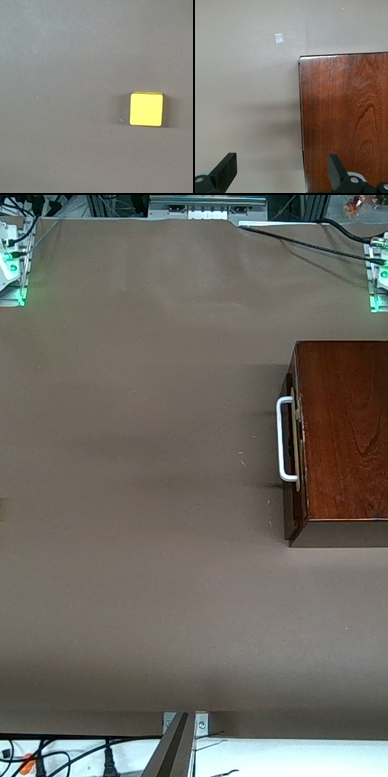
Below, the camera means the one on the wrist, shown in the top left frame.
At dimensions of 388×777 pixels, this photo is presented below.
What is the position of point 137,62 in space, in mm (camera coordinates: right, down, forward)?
(69, -56, 557)

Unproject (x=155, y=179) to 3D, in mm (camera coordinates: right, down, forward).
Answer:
(103, 146, 566)

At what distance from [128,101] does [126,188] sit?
156mm

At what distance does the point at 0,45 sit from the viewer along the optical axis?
1.990 ft

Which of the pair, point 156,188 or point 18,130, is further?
point 18,130

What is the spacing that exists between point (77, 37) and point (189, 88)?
0.21 m

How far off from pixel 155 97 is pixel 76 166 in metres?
0.20

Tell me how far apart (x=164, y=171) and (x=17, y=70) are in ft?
1.01

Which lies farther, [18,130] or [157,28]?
[18,130]

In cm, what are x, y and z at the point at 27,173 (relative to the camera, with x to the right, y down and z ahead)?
(-12.2, 14.0, 61.7)

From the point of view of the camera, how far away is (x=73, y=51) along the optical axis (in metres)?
0.58

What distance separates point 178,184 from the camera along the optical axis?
55.8 cm

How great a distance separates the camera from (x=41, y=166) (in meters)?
0.61

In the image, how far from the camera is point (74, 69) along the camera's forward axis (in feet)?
1.91

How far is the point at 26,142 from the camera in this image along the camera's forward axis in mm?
612

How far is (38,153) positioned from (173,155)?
23.8cm

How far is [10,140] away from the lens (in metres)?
0.62

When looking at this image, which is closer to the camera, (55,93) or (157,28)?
(157,28)

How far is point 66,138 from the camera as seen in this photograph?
0.59 m

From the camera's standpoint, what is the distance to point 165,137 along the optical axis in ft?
1.82

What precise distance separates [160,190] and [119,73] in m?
0.22
